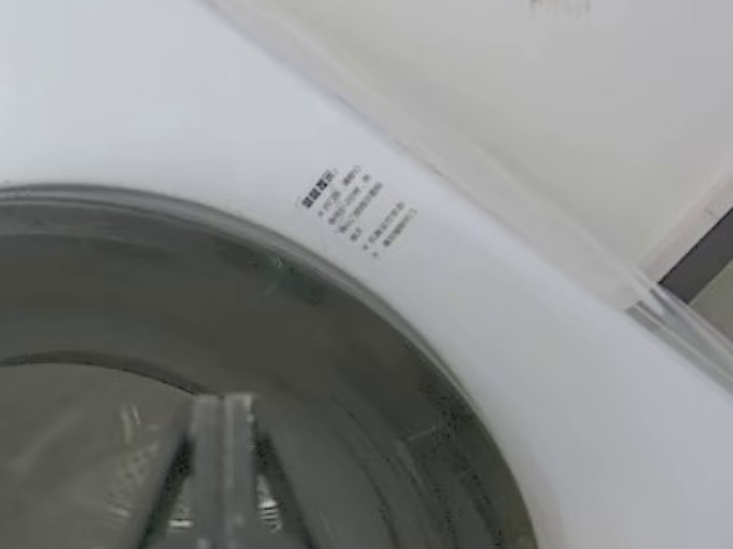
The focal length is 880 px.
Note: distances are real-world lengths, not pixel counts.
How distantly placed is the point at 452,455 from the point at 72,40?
25.6 centimetres

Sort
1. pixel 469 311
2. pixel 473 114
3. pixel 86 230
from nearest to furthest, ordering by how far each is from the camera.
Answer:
pixel 86 230
pixel 469 311
pixel 473 114

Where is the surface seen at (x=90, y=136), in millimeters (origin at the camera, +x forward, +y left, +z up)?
(400, 127, 64)

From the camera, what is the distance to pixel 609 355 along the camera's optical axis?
1.489 feet

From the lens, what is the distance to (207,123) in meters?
0.402

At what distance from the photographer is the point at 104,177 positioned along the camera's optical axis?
0.407 metres

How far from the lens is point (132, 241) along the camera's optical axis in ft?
1.225

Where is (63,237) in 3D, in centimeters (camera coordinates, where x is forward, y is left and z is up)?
(37.1, 13.1, 1.7)

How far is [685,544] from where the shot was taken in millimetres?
494

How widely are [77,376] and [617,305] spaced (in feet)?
0.934

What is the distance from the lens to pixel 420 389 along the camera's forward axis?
40.8 cm

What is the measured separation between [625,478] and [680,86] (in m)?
0.644

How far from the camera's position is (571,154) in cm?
103.2

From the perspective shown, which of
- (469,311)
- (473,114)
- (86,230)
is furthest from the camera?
(473,114)

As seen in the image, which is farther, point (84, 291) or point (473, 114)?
point (473, 114)

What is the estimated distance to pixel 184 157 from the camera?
16.00 inches

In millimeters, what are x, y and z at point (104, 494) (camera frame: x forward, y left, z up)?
(516, 161, -135)

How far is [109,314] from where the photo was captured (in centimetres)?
39.9

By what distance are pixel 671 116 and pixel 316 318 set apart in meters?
0.738

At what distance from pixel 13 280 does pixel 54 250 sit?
2.9 centimetres

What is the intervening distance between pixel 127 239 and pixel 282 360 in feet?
0.297

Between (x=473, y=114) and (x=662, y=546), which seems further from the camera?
(x=473, y=114)
